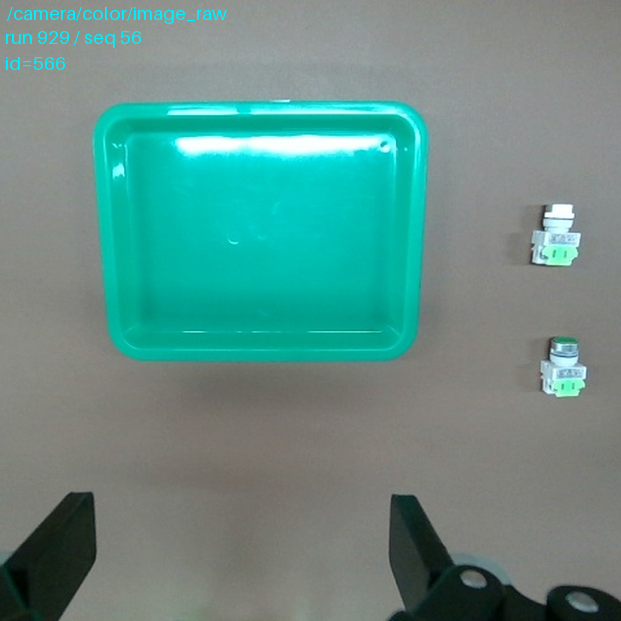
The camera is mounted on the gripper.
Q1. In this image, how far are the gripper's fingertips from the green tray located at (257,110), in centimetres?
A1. 41.8

